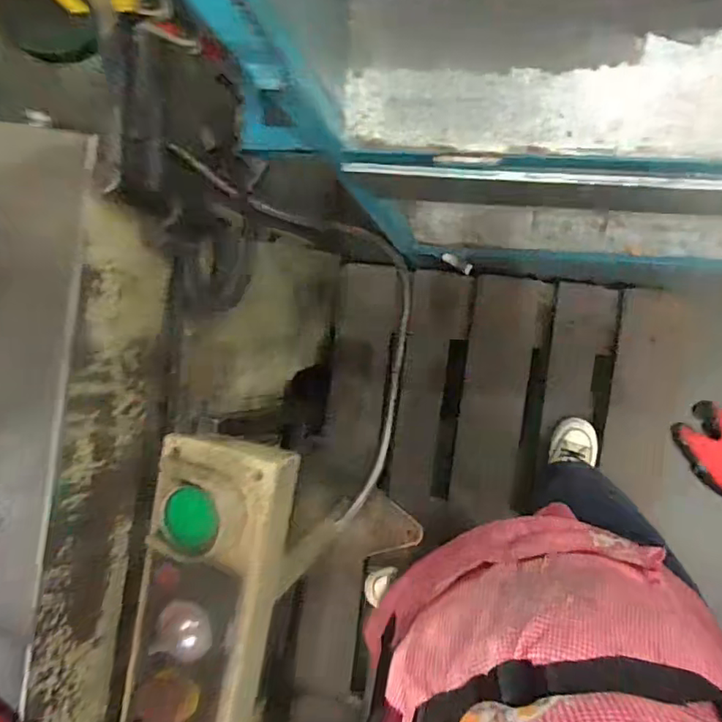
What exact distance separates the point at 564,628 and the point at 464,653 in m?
0.07

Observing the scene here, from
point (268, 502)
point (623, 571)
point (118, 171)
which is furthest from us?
point (268, 502)

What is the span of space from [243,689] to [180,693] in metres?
0.07

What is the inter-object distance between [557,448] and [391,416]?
404 millimetres

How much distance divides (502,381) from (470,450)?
183mm

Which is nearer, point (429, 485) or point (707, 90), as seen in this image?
point (707, 90)

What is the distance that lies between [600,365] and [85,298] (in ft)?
3.54

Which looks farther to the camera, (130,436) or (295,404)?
(295,404)

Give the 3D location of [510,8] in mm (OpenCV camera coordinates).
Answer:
(178, -409, 688)

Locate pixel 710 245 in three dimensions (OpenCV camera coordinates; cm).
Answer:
(75.2, -24.8, 117.8)

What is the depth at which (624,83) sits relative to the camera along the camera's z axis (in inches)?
26.46

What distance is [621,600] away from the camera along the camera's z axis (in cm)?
39.6

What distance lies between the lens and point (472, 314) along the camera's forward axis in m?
1.34

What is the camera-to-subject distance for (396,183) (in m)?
1.25

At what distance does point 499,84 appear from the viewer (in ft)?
2.28

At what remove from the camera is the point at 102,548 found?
61.9cm

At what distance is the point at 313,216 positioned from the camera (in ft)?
4.98

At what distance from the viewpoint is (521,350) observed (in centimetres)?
131.3

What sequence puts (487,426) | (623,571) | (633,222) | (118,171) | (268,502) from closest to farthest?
(623,571), (118,171), (268,502), (633,222), (487,426)

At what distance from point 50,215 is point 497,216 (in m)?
0.92

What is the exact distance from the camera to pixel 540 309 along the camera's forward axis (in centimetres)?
129.7

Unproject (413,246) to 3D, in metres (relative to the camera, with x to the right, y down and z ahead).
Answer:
(0.125, -0.261, 1.324)

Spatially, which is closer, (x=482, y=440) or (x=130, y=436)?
(x=130, y=436)
